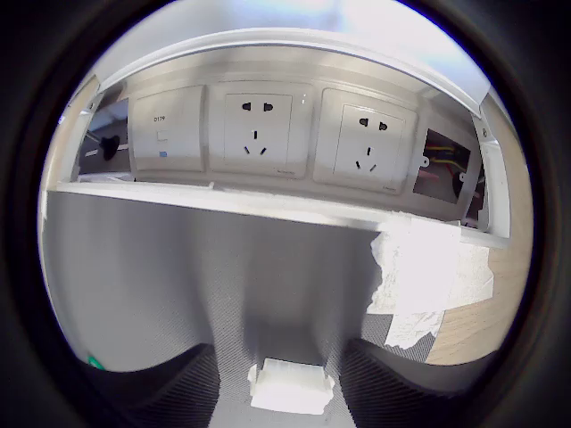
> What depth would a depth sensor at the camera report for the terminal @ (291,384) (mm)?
The distance from the camera to the terminal @ (291,384) is 64 millimetres.
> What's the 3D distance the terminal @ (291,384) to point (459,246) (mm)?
As the crow flies, the terminal @ (291,384) to point (459,246) is 85 millimetres.
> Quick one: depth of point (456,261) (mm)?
Point (456,261) has a depth from the camera of 80 millimetres.
